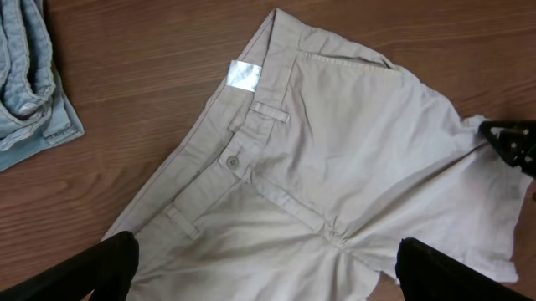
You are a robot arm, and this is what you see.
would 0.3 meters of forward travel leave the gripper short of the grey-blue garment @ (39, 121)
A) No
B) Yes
A
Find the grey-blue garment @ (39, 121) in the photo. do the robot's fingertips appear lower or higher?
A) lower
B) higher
A
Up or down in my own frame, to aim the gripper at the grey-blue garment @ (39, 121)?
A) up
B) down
B
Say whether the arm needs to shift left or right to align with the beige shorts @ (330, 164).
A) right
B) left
A
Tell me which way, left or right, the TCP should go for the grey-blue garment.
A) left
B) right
A
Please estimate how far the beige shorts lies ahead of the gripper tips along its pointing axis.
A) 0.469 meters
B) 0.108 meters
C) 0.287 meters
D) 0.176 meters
C
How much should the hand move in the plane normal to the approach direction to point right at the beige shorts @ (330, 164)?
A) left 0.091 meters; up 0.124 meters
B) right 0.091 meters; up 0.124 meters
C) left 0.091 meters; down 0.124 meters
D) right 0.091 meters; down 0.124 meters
D
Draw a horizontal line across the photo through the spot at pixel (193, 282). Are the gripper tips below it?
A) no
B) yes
A
